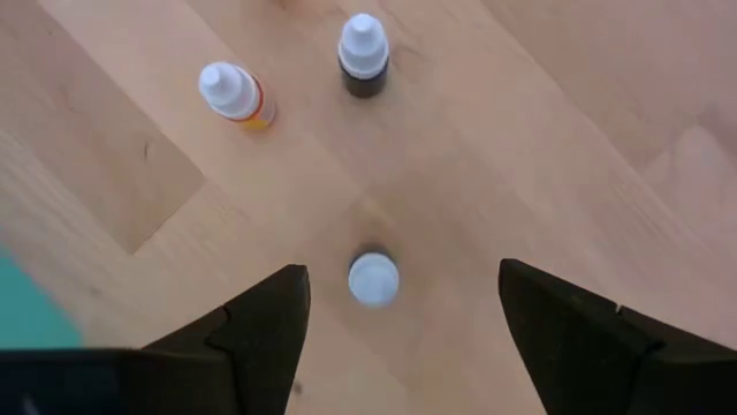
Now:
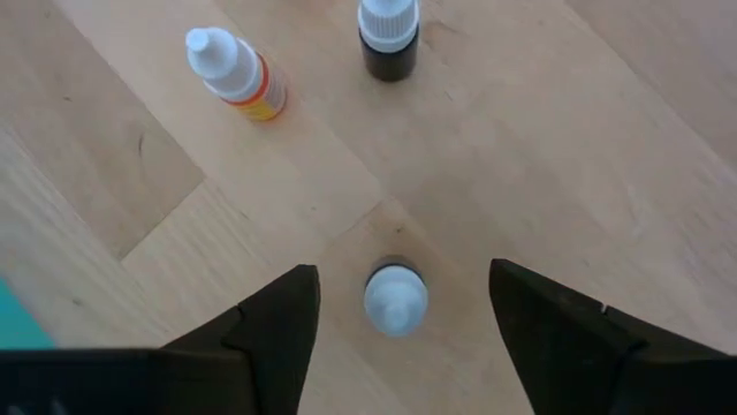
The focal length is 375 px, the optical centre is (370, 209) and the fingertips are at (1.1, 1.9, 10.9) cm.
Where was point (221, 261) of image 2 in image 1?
[223, 252]
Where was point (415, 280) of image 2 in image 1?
[389, 264]
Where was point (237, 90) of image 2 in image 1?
[239, 111]
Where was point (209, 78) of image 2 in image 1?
[217, 105]
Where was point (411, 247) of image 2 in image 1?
[385, 235]
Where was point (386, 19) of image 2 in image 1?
[362, 57]
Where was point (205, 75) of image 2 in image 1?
[214, 102]
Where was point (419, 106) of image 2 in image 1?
[390, 118]
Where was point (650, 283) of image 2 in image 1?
[575, 261]
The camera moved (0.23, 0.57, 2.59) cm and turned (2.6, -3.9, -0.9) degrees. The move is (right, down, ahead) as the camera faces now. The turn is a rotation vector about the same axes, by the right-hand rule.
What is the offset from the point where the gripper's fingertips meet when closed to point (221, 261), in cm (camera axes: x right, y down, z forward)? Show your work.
Same point in image 1: (223, 252)
Lens distortion: small
Without the rotation = (223, 252) rotated by (-2.6, 3.9, 0.9) degrees = (250, 266)
Shift in x = 250 − 221 = 29 px
Pixels from centre = 250 − 370 = -120 px
Depth = (focal length × move right − pixels from centre × move ahead) ÷ shift = (375 × 0.23 − (-120) × 2.59) ÷ 29 = (86.25 − (-310.8)) ÷ 29 = 397.05 ÷ 29 = 13.7 cm
Right of the camera = (x − centre x) × depth ÷ focal length = (221 − 370) × 13.7 ÷ 375 = -5.4 cm
Down from the camera = (y − centre y) × depth ÷ focal length = (261 − 209) × 13.7 ÷ 375 = 1.9 cm
Offset = (right, down, depth) − fingertips = (-5.4, 1.9, 13.7) − (1.1, 1.9, 10.9) = (-6.5, 0.0, 2.8) cm
Between the fingers? no
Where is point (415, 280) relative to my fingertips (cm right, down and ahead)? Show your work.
Same point in image 1: (389, 264)
Lens distortion: small
Without the rotation = (389, 264) rotated by (-2.6, 3.9, 0.9) degrees = (414, 282)
Shift in y = 282 − 280 = 2 px, too small to triangulate
Estimated depth ≈ 11.2 cm
Right of the camera = (x − centre x) × depth ÷ focal length = (415 − 370) × 11.2 ÷ 375 = 1.3 cm
Down from the camera = (y − centre y) × depth ÷ focal length = (280 − 209) × 11.2 ÷ 375 = 2.1 cm
Offset = (right, down, depth) − fingertips = (1.3, 2.1, 11.2) − (1.1, 1.9, 10.9) = (0.2, 0.2, 0.3) cm
Between the fingers? yes
